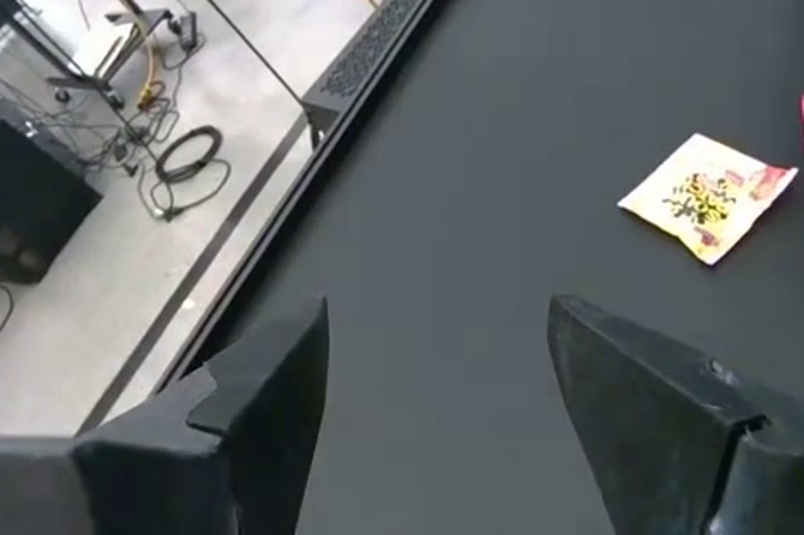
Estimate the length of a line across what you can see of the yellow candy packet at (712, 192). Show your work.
Real size ≈ 7.2 cm
Edges: (671, 156), (750, 225)
Size in the image = √((750 - 671)² + (225 - 156)²) = 105 px
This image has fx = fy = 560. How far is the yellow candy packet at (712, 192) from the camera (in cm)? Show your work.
Distance = focal length × real size / size in the image = 560 × 7.2 / 105 = 38.4 cm
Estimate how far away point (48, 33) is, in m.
2.83
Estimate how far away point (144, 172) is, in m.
2.32
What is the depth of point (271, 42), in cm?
255.1
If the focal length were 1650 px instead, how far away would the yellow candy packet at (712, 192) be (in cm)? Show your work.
Distance = focal length × real size / size in the image = 1650 × 7.2 / 105 = 113.1 cm
